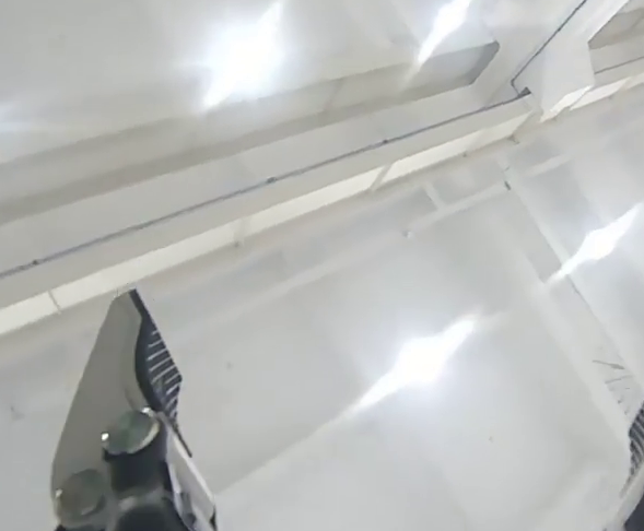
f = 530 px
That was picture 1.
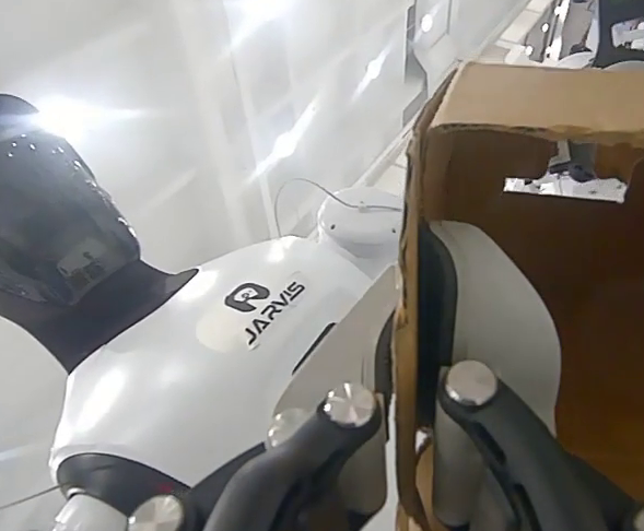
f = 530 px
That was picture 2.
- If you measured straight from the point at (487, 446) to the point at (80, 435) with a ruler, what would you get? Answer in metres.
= 0.4
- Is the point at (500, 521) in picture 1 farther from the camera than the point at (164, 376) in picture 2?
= Yes.
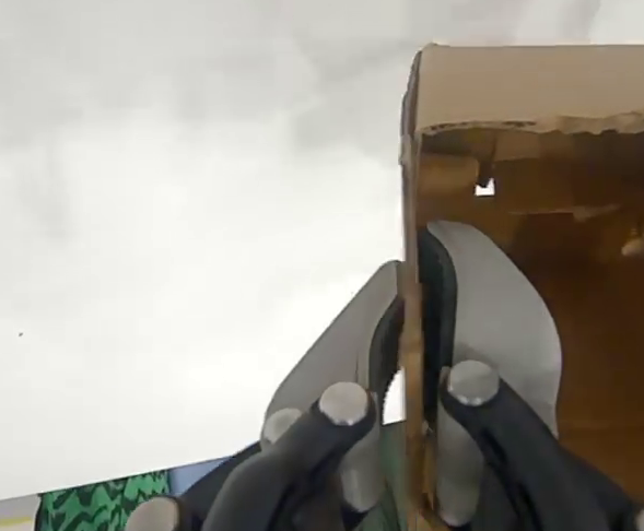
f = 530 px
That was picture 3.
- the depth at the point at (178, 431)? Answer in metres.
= 0.4
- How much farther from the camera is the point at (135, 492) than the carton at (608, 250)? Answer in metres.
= 1.3
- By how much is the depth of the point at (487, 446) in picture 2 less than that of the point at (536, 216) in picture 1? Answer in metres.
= 4.5
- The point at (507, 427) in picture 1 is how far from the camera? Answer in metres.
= 3.8
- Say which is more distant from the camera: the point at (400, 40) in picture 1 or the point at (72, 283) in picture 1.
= point at (400, 40) in picture 1
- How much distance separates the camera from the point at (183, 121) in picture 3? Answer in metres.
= 0.2
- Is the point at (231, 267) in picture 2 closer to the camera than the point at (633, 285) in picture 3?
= No.
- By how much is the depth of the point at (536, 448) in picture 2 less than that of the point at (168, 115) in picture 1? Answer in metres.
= 4.1
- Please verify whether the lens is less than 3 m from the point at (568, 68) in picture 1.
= No.
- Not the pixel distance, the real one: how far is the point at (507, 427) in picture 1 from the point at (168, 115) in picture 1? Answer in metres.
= 3.5
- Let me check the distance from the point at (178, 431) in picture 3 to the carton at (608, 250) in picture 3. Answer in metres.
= 0.4
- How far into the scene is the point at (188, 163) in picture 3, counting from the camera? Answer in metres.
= 0.2
